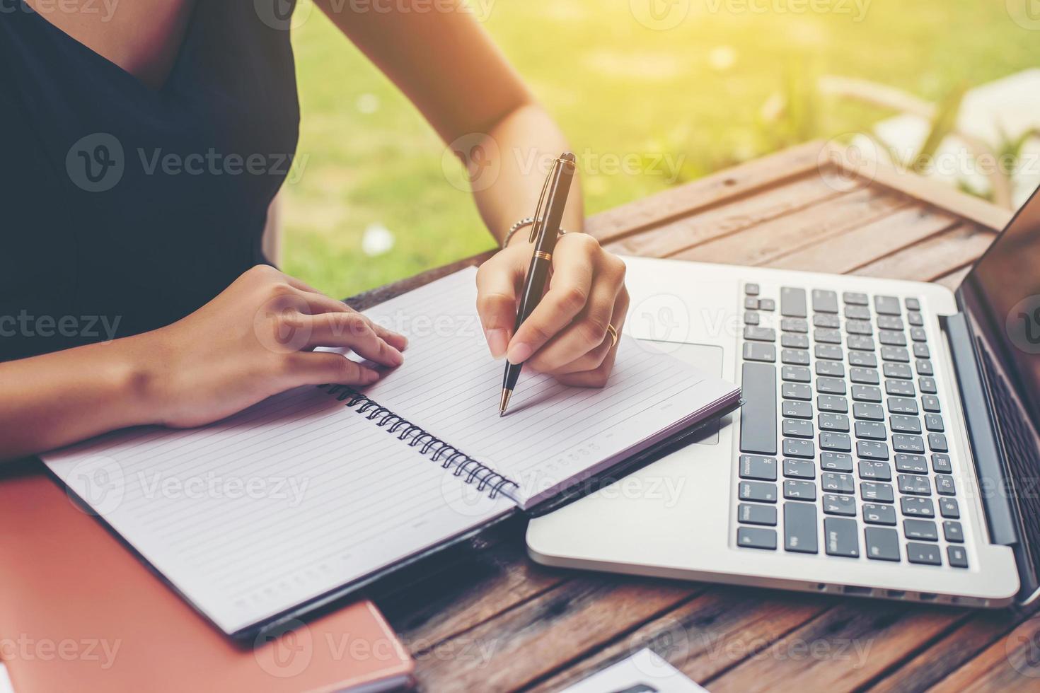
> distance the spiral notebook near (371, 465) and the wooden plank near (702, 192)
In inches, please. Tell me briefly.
About 16.7 inches.
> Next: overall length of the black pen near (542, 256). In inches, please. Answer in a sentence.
I make the black pen near (542, 256) about 6.2 inches.
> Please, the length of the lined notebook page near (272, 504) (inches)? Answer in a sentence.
My estimate is 9.1 inches.
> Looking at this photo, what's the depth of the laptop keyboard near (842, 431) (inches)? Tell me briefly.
About 26.4 inches.
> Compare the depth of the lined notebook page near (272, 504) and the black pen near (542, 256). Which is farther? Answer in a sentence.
The black pen sits farther back.
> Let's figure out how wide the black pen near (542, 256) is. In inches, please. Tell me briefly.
Something like 0.4 inches.
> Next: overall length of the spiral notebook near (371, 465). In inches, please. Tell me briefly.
Best guess, 12.8 inches.
